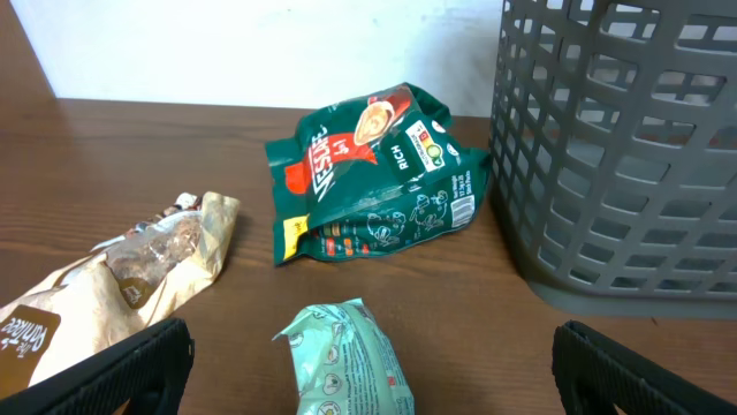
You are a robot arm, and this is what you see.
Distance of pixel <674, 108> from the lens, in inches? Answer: 6.6 inches
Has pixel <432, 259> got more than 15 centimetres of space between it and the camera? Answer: yes
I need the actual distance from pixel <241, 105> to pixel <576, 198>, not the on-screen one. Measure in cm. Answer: 54.2 centimetres
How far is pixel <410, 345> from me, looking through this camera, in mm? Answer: 272 millimetres
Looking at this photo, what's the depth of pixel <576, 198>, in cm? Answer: 22.8 centimetres
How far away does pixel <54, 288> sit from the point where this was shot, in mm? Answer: 249 millimetres
